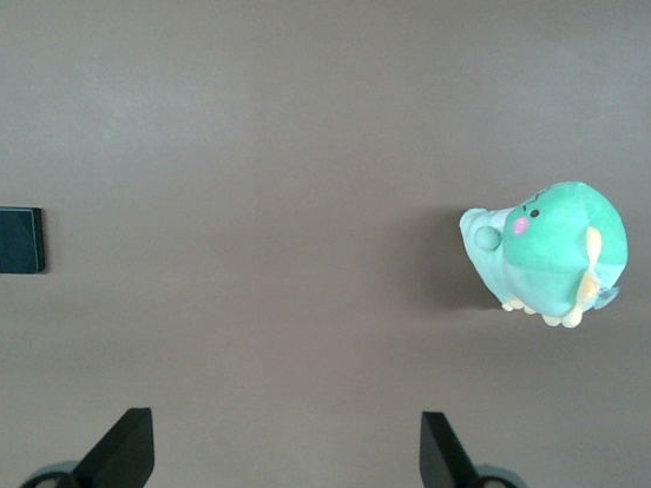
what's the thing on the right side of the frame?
a plush toy

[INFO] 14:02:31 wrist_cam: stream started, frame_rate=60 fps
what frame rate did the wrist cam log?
60 fps

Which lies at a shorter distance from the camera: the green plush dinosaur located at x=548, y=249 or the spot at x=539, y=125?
The green plush dinosaur located at x=548, y=249.

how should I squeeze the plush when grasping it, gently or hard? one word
gently

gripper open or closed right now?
open

